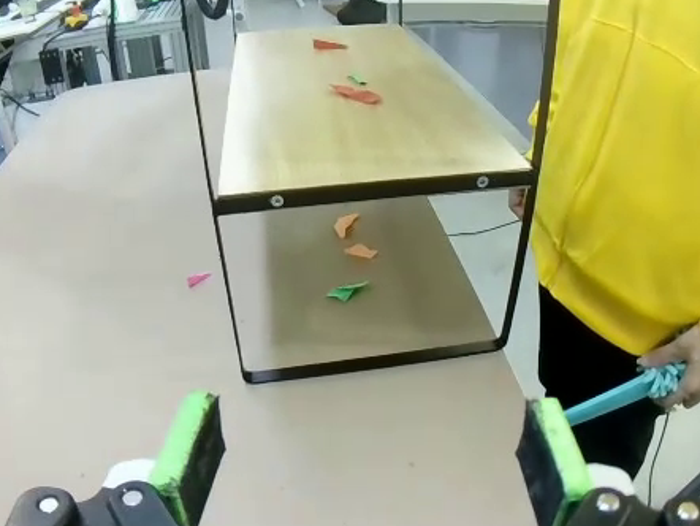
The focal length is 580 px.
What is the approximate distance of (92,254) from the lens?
0.623m

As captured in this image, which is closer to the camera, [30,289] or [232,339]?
[232,339]

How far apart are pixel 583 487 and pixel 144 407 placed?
15.19 inches

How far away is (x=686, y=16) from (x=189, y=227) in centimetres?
53.9

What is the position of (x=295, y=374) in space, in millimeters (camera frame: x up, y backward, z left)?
(-84, -427, 40)

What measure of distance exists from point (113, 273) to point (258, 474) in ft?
1.053

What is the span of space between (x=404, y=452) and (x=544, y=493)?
25.5cm

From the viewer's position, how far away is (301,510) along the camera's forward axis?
13.14 inches

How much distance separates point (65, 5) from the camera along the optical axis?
209.3cm

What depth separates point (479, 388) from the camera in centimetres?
39.0

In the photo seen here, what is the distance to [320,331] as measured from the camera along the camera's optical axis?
0.464m

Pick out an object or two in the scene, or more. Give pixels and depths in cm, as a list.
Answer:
- shelf [296, 141]: 38.1 cm

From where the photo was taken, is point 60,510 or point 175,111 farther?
point 175,111

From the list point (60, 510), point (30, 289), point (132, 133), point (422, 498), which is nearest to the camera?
point (60, 510)

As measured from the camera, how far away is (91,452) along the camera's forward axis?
15.29 inches

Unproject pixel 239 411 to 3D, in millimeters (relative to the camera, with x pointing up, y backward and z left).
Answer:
(-108, -407, 79)

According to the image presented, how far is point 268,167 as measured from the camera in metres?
0.353

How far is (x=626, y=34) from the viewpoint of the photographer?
42.7 cm
